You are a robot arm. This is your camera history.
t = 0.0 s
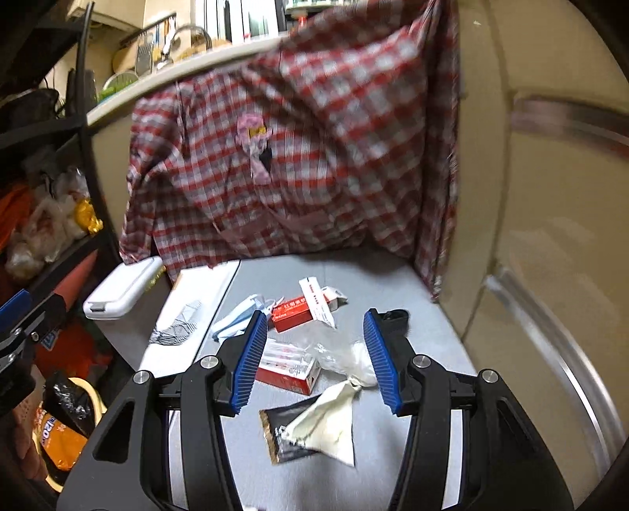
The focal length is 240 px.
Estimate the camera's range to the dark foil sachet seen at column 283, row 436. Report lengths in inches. 7.4 inches
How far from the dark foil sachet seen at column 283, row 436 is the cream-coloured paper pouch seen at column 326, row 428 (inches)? 1.8 inches
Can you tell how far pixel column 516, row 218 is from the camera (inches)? 6.6 inches
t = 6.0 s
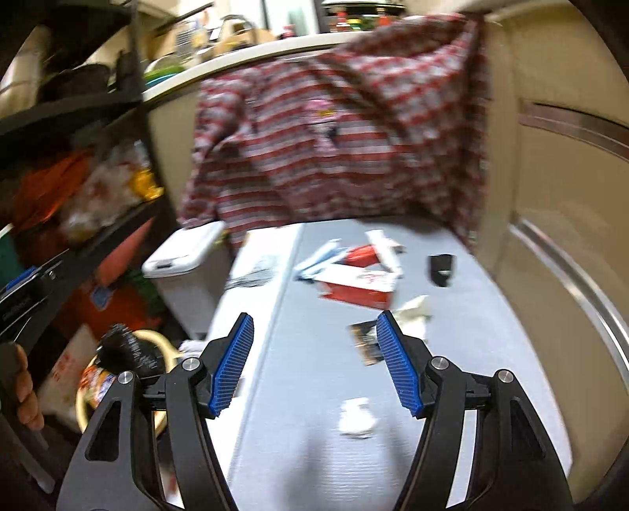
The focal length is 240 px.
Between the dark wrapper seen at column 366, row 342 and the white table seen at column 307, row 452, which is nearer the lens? The white table
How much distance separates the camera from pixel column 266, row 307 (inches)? 15.4 inches
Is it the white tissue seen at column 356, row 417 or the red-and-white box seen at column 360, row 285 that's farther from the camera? The red-and-white box
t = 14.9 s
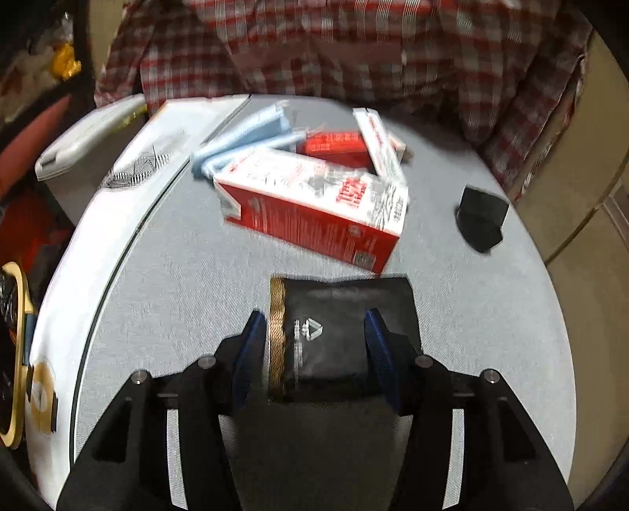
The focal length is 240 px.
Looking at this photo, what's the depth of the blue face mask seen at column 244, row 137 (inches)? 6.9 inches
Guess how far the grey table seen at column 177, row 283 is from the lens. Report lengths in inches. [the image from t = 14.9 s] 5.3 inches
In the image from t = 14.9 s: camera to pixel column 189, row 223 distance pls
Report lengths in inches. 6.4 inches
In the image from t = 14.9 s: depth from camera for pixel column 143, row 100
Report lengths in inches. 12.4 inches
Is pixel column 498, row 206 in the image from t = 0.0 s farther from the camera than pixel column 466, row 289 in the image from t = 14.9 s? Yes
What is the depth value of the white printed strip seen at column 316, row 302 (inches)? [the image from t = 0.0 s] 14.2 inches
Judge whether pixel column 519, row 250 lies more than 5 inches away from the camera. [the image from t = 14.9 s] Yes
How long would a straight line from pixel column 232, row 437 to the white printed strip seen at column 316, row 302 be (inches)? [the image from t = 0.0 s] 8.9 inches
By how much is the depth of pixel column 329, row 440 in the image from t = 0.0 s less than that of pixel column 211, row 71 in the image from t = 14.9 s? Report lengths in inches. 6.0 inches
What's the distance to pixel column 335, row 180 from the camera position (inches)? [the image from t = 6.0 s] 23.1 inches
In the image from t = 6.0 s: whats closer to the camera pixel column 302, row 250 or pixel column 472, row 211 Pixel column 472, row 211
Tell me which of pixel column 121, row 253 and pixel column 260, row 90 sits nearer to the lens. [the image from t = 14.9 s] Pixel column 121, row 253
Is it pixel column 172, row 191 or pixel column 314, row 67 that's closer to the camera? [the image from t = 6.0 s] Pixel column 314, row 67
